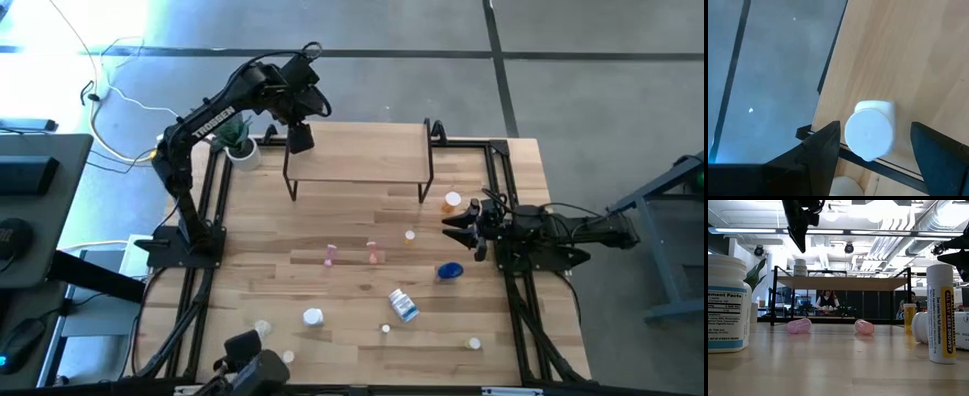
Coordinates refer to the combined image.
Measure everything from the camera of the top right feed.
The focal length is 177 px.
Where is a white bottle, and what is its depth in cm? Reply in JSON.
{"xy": [870, 129], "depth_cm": 13.3}
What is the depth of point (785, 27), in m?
1.134
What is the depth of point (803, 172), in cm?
5.4
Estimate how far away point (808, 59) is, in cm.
110.9
